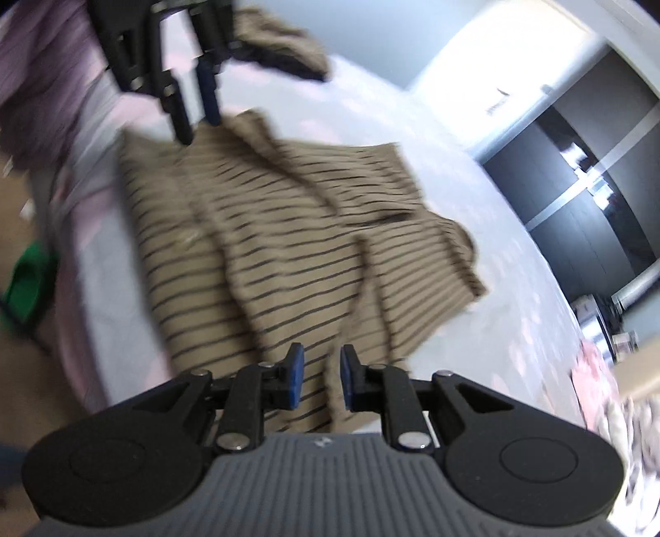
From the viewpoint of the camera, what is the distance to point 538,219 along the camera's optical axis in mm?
1954

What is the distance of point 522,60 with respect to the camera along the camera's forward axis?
163.4 cm

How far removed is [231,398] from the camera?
0.07m

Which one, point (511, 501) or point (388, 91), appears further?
point (388, 91)

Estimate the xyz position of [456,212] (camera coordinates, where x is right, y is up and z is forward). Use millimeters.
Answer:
(293, 154, 651)

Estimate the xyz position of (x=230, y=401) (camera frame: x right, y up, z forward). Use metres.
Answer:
(-0.025, -0.031, 0.072)

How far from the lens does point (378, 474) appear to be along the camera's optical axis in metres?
0.05

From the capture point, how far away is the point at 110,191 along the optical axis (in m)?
0.21

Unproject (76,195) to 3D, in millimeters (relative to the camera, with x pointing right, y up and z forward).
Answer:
(-211, 71, 190)

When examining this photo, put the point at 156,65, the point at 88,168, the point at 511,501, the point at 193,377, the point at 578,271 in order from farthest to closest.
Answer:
the point at 578,271
the point at 88,168
the point at 156,65
the point at 193,377
the point at 511,501

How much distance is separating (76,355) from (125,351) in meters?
0.04

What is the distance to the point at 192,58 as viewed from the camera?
409 mm

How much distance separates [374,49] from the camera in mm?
1874

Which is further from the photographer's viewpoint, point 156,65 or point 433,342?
point 433,342

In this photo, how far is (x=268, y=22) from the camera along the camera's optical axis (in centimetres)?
56.5

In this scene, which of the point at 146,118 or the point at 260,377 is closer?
the point at 260,377

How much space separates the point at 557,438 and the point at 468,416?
0.077 feet

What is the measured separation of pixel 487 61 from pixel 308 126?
250.0cm

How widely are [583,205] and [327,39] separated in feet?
7.20

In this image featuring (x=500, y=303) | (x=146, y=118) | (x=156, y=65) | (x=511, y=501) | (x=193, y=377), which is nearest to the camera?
(x=511, y=501)

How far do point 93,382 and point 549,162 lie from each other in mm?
2659

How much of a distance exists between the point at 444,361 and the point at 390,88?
110.3 centimetres

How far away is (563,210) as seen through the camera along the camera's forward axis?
5.892ft
